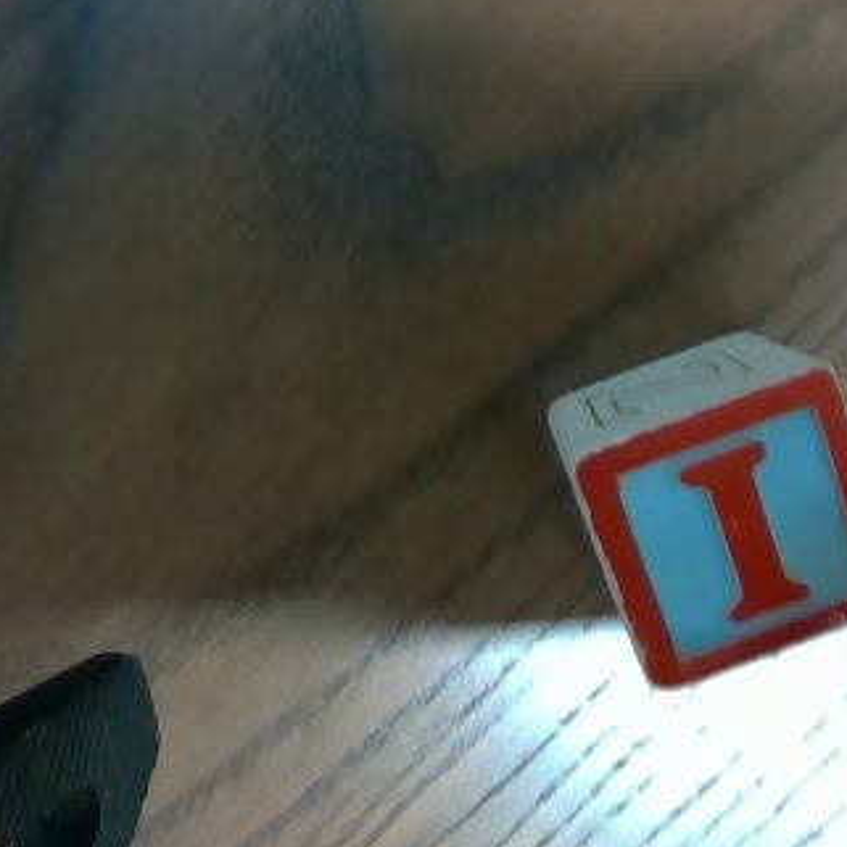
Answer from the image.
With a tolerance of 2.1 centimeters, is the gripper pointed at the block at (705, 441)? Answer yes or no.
No.
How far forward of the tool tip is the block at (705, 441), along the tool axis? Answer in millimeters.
6 millimeters ahead.
